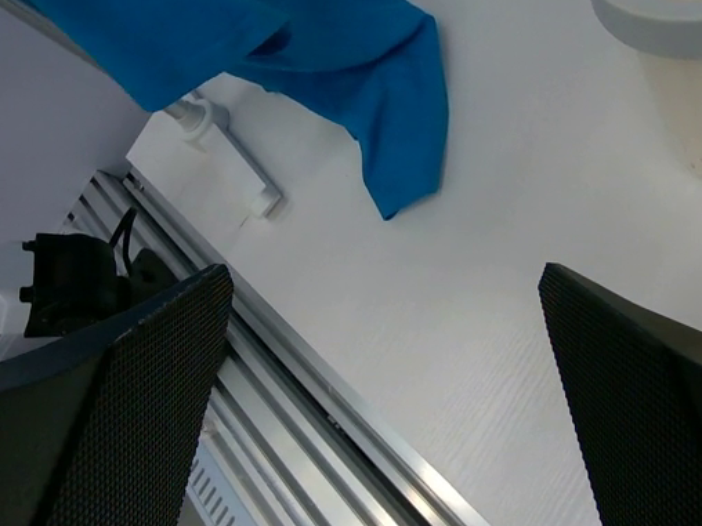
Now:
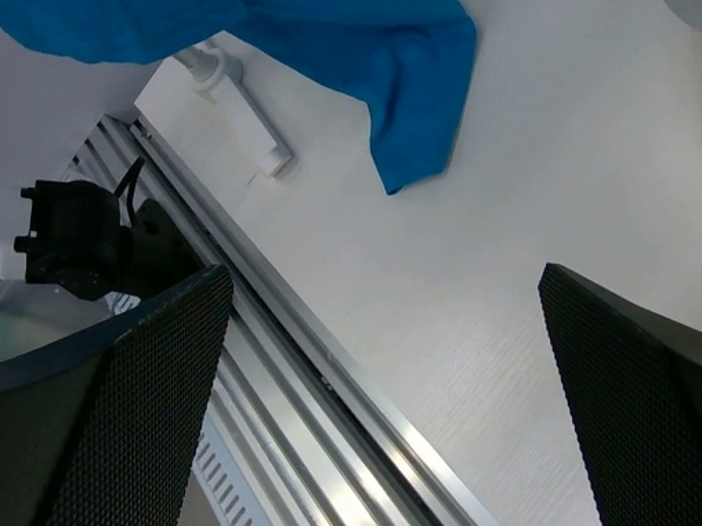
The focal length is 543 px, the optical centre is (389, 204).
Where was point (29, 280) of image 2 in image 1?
[29, 334]
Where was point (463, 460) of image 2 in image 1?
[467, 479]
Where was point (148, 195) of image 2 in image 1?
[143, 245]
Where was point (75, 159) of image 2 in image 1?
[70, 216]
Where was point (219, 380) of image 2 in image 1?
[222, 422]
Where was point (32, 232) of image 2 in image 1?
[36, 282]
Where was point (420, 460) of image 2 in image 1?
[426, 483]
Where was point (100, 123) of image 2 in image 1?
[93, 179]
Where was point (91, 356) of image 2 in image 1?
on the gripper
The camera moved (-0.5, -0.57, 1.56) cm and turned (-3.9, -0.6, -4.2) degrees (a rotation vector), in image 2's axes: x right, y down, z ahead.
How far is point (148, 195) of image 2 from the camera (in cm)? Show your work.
Same point in image 1: (143, 245)
Lens distortion: small
Corrected for the turn = (143, 245) rotated by (3.9, 0.6, 4.2) degrees = (149, 190)
Disparity in y = 190 - 195 = -5 px, too small to triangulate
Depth ~ 62.1 cm
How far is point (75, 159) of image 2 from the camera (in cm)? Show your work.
Same point in image 1: (70, 216)
Lens distortion: small
Corrected for the turn = (70, 216) rotated by (3.9, 0.6, 4.2) degrees = (78, 156)
Disparity in x = 78 - 75 = 3 px, too small to triangulate
Depth ~ 73.9 cm
